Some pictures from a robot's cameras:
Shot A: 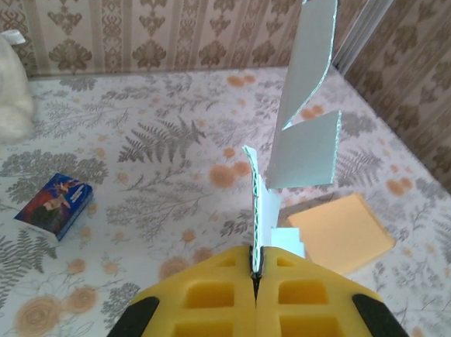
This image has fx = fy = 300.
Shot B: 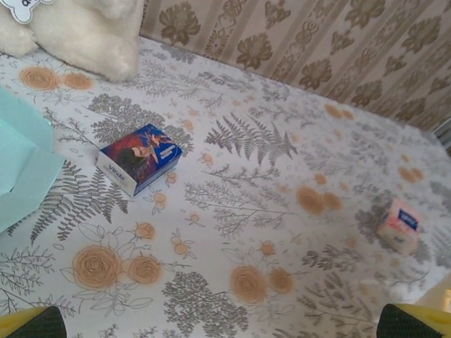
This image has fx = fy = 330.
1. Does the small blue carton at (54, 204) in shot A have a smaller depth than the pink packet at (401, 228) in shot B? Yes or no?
Yes
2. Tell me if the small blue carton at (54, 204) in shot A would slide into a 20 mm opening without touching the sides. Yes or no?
No
